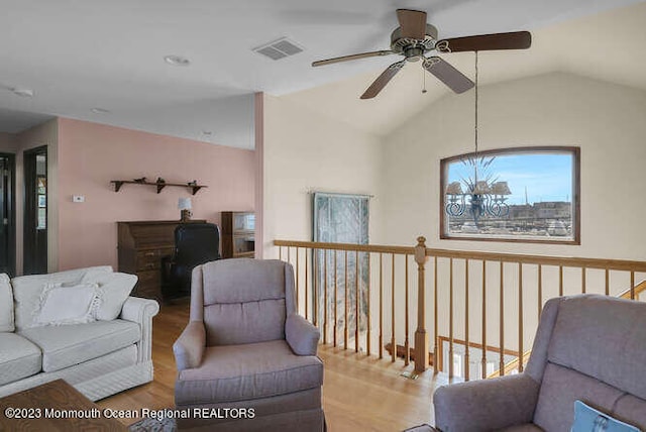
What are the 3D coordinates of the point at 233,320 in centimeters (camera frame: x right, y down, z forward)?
(-58, 68, 227)

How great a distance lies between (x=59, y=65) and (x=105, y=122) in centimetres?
189

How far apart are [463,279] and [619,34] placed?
10.5 ft

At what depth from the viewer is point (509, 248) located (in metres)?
4.68

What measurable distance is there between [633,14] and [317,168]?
3069 mm

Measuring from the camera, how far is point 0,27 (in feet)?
7.32

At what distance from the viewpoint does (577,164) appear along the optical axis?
4.26 metres

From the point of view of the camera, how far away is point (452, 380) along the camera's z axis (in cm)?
262

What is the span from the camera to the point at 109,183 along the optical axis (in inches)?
184

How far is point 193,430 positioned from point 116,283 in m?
1.54

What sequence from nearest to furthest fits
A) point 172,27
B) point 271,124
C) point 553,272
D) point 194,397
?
point 194,397 < point 172,27 < point 271,124 < point 553,272

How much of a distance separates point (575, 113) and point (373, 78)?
2522 millimetres

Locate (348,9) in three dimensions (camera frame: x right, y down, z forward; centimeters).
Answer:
(15, -121, 204)

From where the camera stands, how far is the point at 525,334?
452 cm

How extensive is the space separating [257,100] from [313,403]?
2.80 metres

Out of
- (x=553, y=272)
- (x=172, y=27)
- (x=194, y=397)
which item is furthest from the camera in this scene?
(x=553, y=272)

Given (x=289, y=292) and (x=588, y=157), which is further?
(x=588, y=157)

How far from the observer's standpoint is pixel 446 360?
19.3 ft

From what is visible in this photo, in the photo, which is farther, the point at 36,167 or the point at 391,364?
the point at 36,167

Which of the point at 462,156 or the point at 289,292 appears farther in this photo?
the point at 462,156

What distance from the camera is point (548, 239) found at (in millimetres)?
4445

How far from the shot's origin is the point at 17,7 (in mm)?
2016

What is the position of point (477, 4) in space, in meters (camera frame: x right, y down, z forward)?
(0.88, -1.21, 1.98)
